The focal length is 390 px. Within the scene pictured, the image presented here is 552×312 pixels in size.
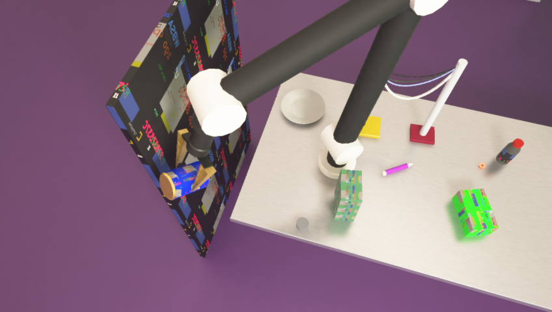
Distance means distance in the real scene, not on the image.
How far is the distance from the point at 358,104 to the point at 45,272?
162.9 centimetres

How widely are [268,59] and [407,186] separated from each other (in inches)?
29.64

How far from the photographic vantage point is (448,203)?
4.158 ft

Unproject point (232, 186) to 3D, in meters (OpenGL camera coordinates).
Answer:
(-0.224, -0.158, -1.983)

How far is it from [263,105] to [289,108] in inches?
32.12

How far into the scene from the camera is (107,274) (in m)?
1.778

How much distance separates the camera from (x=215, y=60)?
132.6 centimetres

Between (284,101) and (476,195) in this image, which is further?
(284,101)

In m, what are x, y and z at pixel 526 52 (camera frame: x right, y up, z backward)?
(1.577, 0.654, -2.453)

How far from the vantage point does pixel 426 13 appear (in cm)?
78.8

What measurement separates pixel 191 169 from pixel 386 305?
1165 millimetres

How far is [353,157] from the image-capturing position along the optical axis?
4.038 feet

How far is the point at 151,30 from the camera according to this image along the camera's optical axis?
2590 mm

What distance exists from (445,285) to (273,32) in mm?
1800

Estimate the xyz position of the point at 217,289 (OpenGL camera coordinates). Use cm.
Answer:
(-26.0, -59.8, -174.0)

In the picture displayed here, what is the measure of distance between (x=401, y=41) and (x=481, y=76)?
1798mm

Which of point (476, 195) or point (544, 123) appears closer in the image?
point (476, 195)

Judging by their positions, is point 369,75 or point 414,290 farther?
point 414,290

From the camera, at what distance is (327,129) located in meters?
1.214

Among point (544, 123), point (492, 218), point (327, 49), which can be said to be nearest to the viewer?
point (327, 49)

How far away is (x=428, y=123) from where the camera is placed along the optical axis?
4.326 feet

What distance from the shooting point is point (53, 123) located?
87.11 inches

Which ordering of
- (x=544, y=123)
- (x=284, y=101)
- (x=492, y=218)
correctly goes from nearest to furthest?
(x=492, y=218), (x=284, y=101), (x=544, y=123)
